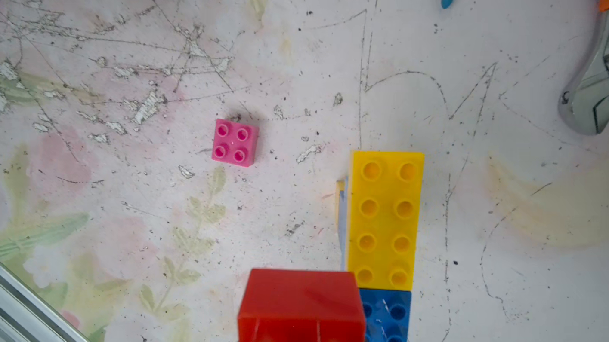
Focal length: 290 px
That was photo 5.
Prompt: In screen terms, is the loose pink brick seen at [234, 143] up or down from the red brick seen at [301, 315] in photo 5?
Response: Up

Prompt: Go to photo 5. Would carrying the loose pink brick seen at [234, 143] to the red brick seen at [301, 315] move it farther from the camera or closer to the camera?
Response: Closer

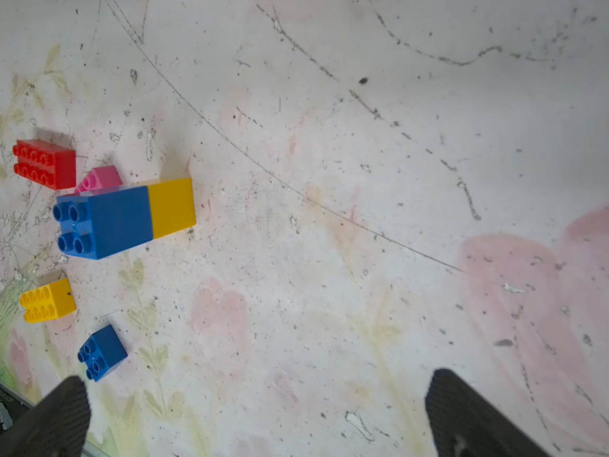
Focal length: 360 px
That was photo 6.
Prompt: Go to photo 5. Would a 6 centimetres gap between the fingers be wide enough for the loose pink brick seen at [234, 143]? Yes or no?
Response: Yes

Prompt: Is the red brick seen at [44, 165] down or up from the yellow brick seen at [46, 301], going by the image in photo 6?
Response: Up

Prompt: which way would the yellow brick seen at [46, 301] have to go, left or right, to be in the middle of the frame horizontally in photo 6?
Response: Right

